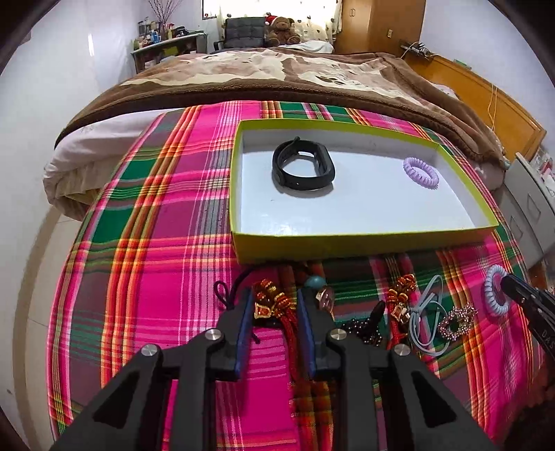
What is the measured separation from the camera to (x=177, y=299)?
0.124m

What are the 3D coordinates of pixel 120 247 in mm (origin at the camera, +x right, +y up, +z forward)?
(-125, -7, 140)

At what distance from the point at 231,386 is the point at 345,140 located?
0.255 meters

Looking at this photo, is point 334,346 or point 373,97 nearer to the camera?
point 334,346

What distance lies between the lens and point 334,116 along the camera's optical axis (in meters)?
0.283

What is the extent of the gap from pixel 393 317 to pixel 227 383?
10.9cm

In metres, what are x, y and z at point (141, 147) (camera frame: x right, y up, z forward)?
(-0.174, 0.120, 0.221)

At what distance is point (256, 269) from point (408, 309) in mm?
109

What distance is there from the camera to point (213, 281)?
0.132m

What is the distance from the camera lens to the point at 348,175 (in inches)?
7.76

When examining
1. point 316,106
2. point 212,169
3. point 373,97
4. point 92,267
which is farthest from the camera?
point 373,97

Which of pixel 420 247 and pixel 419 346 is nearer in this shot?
pixel 419 346

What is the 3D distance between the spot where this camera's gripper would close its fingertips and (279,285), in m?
0.007

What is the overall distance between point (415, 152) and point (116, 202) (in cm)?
36.5

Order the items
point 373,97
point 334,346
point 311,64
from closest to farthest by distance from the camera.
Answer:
point 334,346 < point 373,97 < point 311,64

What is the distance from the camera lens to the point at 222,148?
0.717ft

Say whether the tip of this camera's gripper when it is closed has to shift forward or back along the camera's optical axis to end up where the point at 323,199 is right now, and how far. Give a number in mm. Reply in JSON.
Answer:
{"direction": "forward", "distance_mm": 45}

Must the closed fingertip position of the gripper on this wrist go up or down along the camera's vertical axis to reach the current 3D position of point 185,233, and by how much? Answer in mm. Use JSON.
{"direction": "up", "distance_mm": 39}

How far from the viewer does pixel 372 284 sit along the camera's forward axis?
13.6cm

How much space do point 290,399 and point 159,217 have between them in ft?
0.541

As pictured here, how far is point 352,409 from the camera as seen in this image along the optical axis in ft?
0.131

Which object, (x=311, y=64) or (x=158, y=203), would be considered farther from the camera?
(x=311, y=64)

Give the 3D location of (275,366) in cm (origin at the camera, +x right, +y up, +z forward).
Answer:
(0.1, -7.2, 10.5)

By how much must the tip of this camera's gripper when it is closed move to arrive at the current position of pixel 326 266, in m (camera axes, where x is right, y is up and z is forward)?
(0.036, 0.016, 0.012)

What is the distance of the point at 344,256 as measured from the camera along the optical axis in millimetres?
141

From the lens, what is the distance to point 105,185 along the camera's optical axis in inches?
7.01

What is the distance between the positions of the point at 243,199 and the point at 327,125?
131 mm
